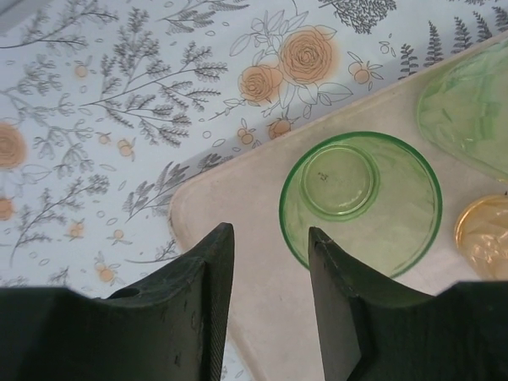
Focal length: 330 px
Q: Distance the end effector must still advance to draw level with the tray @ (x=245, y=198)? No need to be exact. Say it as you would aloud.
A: three inches
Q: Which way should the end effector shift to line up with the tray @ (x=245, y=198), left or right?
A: left
